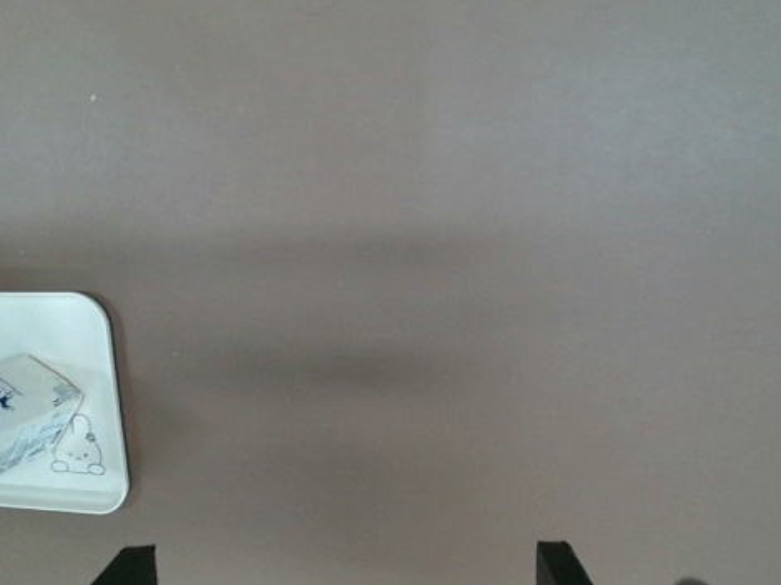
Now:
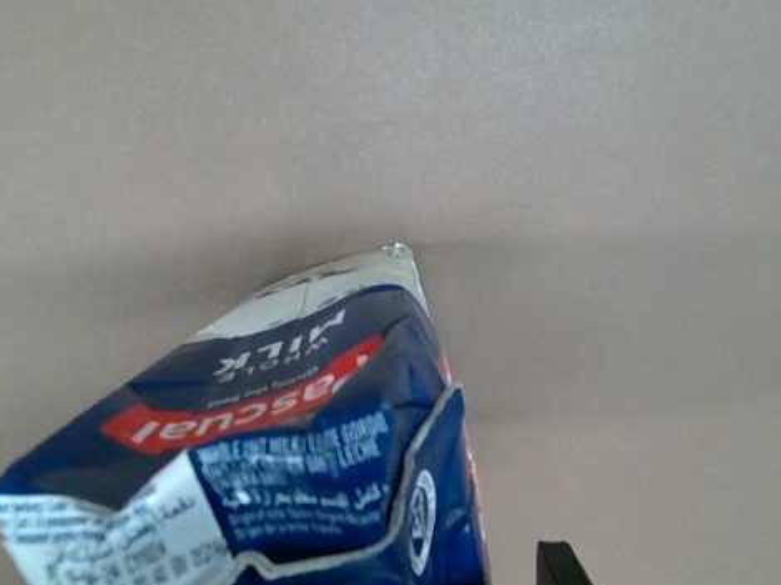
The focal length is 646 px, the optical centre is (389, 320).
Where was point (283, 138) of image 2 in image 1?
[633, 260]
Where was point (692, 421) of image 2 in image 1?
out of view
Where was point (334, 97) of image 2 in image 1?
[667, 243]
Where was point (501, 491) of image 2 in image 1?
[711, 478]
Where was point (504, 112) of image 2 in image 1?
[763, 266]
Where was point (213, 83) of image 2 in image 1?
[602, 225]
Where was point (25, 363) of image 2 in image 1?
[454, 352]
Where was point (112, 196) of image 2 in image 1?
[529, 273]
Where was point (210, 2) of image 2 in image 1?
[611, 184]
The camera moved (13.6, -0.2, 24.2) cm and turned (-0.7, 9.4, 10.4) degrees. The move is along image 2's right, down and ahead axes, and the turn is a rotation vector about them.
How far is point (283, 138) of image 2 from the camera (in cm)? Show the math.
Same point in image 1: (633, 260)
Lens distortion: small
Without the rotation = (633, 260) rotated by (0.7, -9.4, -10.4) degrees = (504, 223)
Shift in x = 504 - 283 = 221 px
Pixels from centre = 504 - 389 = 115 px
Depth = (focal length * move right - pixels from centre * move ahead) / shift = (646 * 13.6 - 115 * 24.2) / 221 = (8785.6 - 2783) / 221 = 6002.6 / 221 = 27.2 cm
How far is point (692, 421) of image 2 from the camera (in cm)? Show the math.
Same point in image 1: out of view, so can't triangulate
Depth by eye: about 29.7 cm
